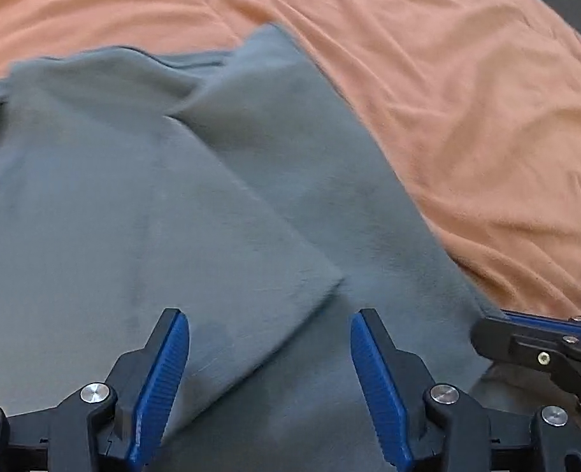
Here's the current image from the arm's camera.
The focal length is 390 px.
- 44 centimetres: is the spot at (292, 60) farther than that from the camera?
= No.
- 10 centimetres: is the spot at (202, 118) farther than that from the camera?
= Yes.
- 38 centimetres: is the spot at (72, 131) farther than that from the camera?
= No.
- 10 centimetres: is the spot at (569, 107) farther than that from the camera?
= Yes.
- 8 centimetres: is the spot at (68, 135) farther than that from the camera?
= Yes.
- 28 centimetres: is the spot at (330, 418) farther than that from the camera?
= No.
